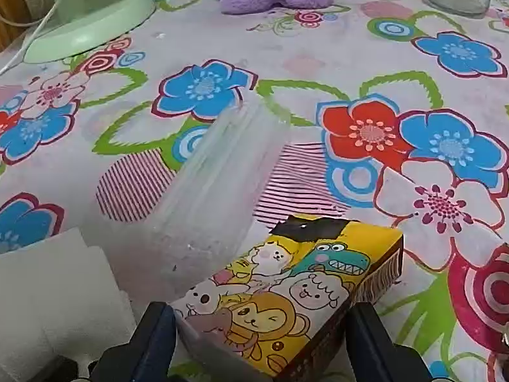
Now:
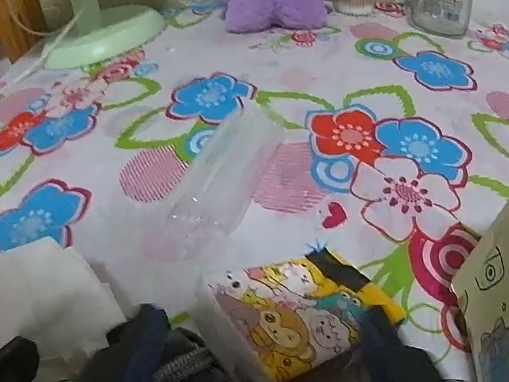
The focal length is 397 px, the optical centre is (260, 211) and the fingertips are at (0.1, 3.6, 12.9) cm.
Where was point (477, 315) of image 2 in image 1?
out of view
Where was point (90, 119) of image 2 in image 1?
[68, 119]
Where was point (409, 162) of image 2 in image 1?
[441, 166]
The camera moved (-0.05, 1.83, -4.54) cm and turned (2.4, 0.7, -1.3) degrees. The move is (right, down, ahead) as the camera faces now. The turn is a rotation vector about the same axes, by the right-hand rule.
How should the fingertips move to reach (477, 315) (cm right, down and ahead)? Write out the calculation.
Same point in image 1: out of view, so can't triangulate
Depth by eye ≈ 14.5 cm
Right of the camera ≈ 9.1 cm
Down from the camera ≈ 4.4 cm
Offset = (right, down, depth) - fingertips = (9.1, 4.4, 14.5) - (0.1, 3.6, 12.9) = (9.0, 0.8, 1.6) cm
Between the fingers? no
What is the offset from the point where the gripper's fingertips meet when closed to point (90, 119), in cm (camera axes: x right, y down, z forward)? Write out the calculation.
Same point in image 1: (68, 119)
Lens distortion: too large to triangulate
Depth by eye ≈ 31.9 cm
Right of the camera ≈ -14.8 cm
Down from the camera ≈ -8.1 cm
Offset = (right, down, depth) - fingertips = (-14.8, -8.1, 31.9) - (0.1, 3.6, 12.9) = (-14.9, -11.7, 19.0) cm
Between the fingers? no
